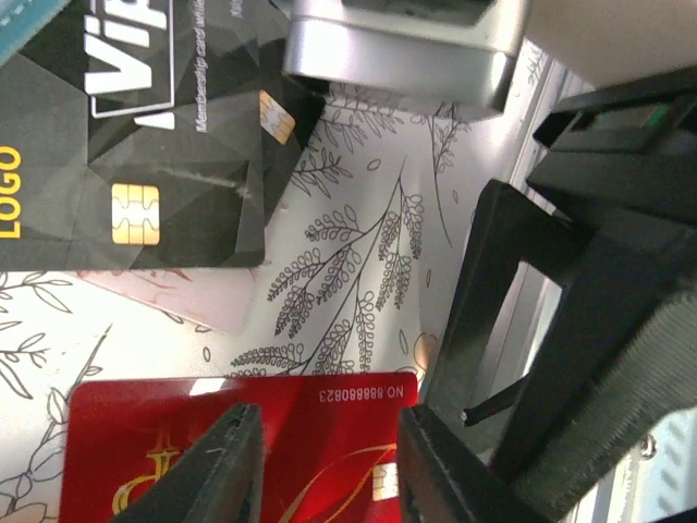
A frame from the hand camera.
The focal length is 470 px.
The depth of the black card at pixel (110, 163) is 86 millimeters.
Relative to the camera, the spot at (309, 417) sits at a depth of 109 millimeters.
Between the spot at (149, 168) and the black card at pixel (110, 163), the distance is 7 millimeters.
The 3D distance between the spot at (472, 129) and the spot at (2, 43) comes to 133 millimeters.
